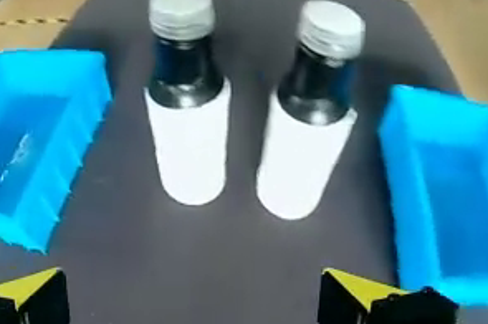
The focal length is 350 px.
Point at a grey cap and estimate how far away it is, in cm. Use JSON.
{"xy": [179, 10], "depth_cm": 19.9}
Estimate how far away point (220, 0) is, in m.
0.594
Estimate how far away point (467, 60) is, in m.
1.829
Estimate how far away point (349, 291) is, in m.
0.082
